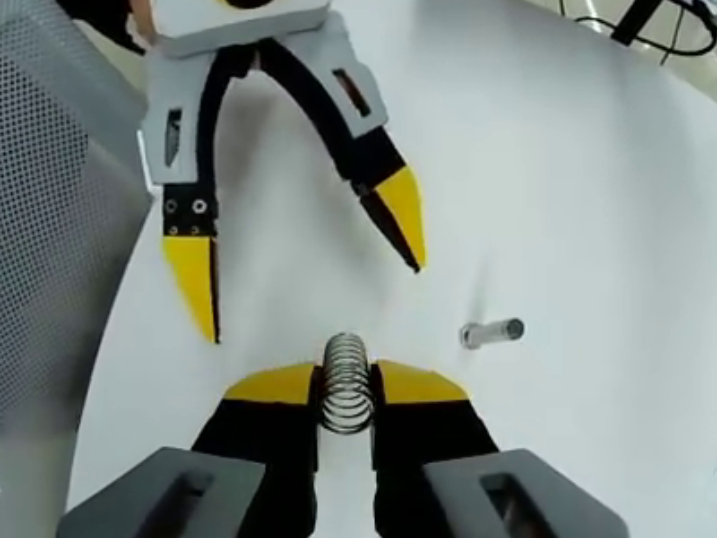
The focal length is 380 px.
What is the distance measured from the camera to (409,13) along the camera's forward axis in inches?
11.57

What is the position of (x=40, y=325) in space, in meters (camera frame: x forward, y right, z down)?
(0.193, -0.217, 0.053)

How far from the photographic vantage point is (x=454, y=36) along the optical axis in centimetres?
29.2

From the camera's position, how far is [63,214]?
0.645 ft

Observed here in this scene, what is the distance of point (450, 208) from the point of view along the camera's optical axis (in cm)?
25.1

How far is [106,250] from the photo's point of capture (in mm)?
245

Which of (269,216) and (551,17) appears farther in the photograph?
(551,17)

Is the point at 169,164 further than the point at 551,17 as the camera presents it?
No

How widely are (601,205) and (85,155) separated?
39.4 cm

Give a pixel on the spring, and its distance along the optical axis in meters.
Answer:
(348, 384), 0.116 meters

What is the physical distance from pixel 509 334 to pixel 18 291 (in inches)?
11.44

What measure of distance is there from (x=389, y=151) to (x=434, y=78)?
0.153 metres

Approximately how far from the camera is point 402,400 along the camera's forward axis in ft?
0.301

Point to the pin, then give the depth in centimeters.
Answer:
(495, 332), 18.8 centimeters

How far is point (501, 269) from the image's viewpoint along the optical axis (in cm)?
24.4

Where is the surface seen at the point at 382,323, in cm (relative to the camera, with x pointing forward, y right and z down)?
(22.9, 1.5, 3.4)

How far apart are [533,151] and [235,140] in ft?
0.755

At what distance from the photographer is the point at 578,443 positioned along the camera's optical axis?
0.723 feet

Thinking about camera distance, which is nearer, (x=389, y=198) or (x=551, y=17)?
(x=389, y=198)
